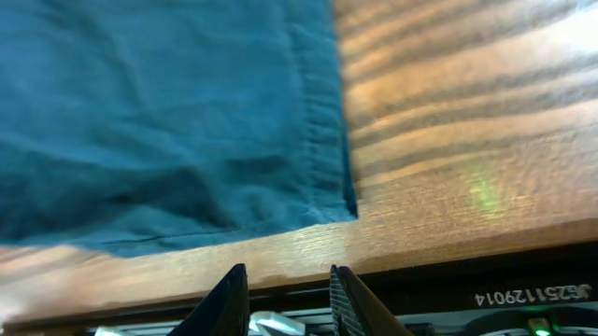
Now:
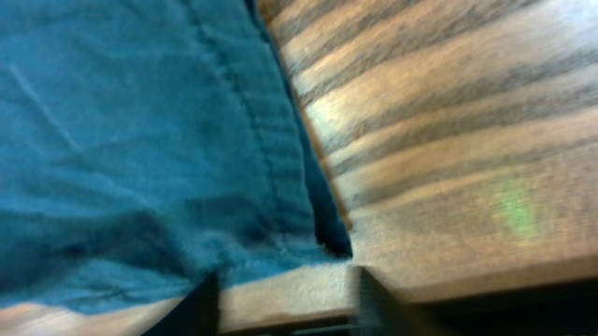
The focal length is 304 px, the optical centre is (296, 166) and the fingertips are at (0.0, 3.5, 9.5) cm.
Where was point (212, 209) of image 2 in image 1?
[252, 168]
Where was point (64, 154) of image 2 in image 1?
[137, 112]
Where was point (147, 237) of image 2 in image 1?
[188, 191]
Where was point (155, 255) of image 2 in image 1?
[193, 207]
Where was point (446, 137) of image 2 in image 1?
[445, 123]
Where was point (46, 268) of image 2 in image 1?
[95, 212]
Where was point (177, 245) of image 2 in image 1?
[214, 199]
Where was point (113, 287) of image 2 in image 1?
[152, 233]
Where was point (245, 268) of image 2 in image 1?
[271, 221]
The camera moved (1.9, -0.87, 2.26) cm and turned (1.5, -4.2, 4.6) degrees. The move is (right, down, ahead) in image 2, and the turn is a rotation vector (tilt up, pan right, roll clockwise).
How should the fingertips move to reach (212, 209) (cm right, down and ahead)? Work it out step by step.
Same point in image 1: (252, 168)
Lens distortion: small
Without the rotation = (252, 168) rotated by (-1.5, 4.2, -4.6) degrees = (275, 179)
Disparity in x = 275 − 212 = 63 px
Pixels from centre = 275 − 296 = -21 px
Depth = (focal length × move right − pixels from centre × move ahead) ÷ disparity = (304 × 1.9 − (-21) × 2.26) ÷ 63 = (577.6 − (-47.46)) ÷ 63 = 625.06 ÷ 63 = 9.9 cm
Right of the camera = (x − centre x) × depth ÷ focal length = (212 − 296) × 9.9 ÷ 304 = -2.7 cm
Down from the camera = (y − centre y) × depth ÷ focal length = (209 − 166) × 9.9 ÷ 304 = 1.4 cm
From the fingertips = (right, down, depth) − fingertips = (-2.7, 1.4, 9.9) − (0.0, 3.5, 9.5) = (-2.7, -2.1, 0.4) cm
Would closing now pinch that exact spot? maybe
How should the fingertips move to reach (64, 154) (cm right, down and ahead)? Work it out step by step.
Same point in image 1: (137, 112)
Lens distortion: small
Without the rotation = (137, 112) rotated by (-1.5, 4.2, -4.6) degrees = (162, 133)
Disparity in x = 162 − 64 = 98 px
Pixels from centre = 162 − 296 = -134 px
Depth = (focal length × move right − pixels from centre × move ahead) ÷ disparity = (304 × 1.9 − (-134) × 2.26) ÷ 98 = (577.6 − (-302.84)) ÷ 98 = 880.44 ÷ 98 = 9.0 cm
Right of the camera = (x − centre x) × depth ÷ focal length = (64 − 296) × 9.0 ÷ 304 = -6.9 cm
Down from the camera = (y − centre y) × depth ÷ focal length = (154 − 166) × 9.0 ÷ 304 = -0.4 cm
From the fingertips = (right, down, depth) − fingertips = (-6.9, -0.4, 9.0) − (0.0, 3.5, 9.5) = (-6.9, -3.9, -0.5) cm
Would closing now pinch that exact spot? no
